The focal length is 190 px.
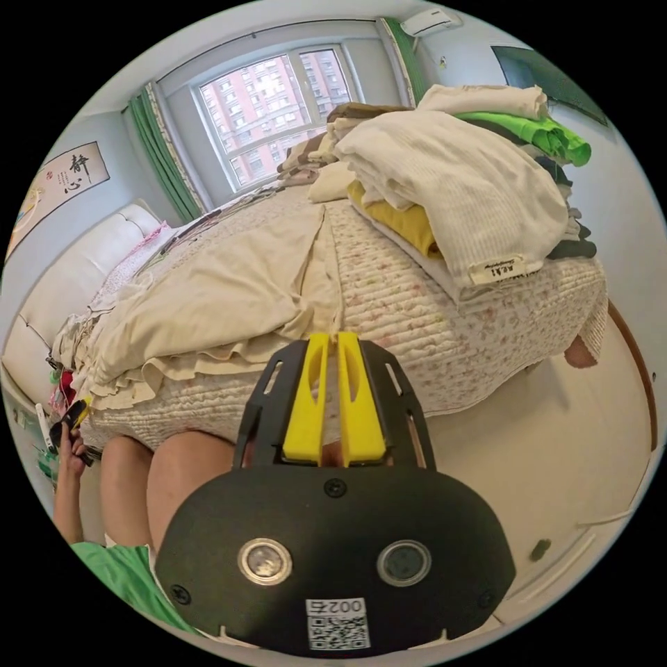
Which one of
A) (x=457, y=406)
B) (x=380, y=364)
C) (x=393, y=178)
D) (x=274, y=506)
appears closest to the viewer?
(x=274, y=506)

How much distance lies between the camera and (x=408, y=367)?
0.192 meters

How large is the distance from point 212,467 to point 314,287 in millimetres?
270

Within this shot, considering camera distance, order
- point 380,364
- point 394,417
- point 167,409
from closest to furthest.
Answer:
point 394,417
point 380,364
point 167,409

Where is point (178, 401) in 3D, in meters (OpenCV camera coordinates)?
(-0.217, 0.087, 0.207)

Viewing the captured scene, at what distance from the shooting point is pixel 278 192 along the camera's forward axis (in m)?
0.833

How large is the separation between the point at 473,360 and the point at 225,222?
1077 mm

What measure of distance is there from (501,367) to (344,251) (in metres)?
0.279

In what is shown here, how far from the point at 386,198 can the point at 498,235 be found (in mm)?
143

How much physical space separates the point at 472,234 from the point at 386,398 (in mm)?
151

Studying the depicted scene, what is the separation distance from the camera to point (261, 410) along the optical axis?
72 millimetres

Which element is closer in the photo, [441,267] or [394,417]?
[394,417]

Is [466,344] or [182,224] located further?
[182,224]

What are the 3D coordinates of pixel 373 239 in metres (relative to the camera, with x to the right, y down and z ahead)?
(0.054, -0.144, 0.262)

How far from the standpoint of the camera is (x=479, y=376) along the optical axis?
0.215 metres

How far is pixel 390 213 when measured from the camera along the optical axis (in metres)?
0.218

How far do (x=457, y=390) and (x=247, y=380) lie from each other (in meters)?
0.268

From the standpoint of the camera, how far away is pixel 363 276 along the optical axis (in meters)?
0.214

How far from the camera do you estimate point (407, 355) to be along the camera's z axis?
18.4 centimetres

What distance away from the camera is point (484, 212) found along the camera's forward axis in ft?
0.388

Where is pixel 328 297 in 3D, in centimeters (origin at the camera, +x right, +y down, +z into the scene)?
(-0.8, -4.4, 20.6)

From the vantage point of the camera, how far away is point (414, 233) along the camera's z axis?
7.14 inches

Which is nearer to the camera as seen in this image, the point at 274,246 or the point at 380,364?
the point at 380,364
